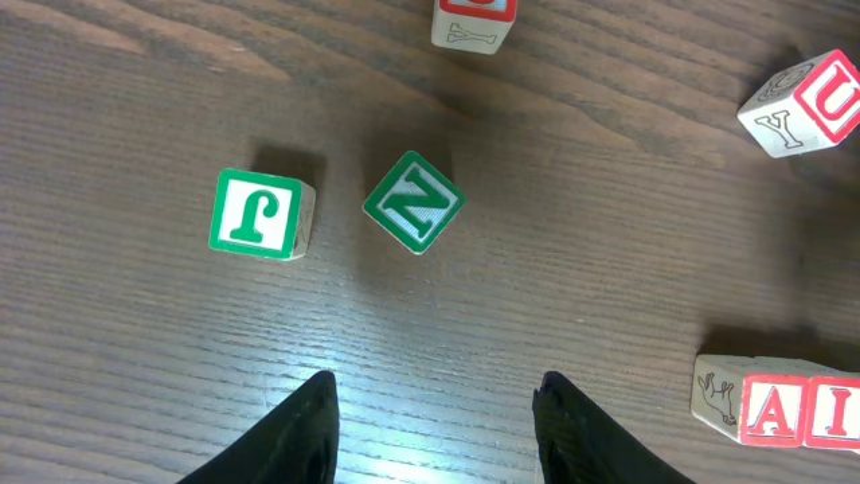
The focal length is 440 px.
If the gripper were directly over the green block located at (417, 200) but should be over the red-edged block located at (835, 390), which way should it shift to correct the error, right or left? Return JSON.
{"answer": "right"}
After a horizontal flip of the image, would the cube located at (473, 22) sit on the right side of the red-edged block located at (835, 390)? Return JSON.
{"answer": "yes"}
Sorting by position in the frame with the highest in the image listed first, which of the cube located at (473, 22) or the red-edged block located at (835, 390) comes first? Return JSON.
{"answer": "the cube"}
